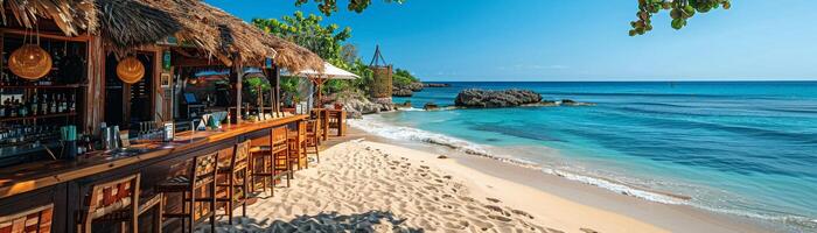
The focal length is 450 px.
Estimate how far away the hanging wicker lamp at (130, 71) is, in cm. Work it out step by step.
Opposite edges: (115, 70), (145, 70)
Physical size ≈ 30.7 cm
Size in pixels = 145 − 115 = 30 px
Depth = focal length × physical size ÷ size in pixels = 450 × 30.7 ÷ 30 = 460.5 cm
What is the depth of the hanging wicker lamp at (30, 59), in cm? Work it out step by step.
Opposite edges: (7, 61), (52, 61)
Physical size ≈ 36.1 cm
Size in pixels = 52 − 7 = 45 px
Depth = focal length × physical size ÷ size in pixels = 450 × 36.1 ÷ 45 = 361.0 cm
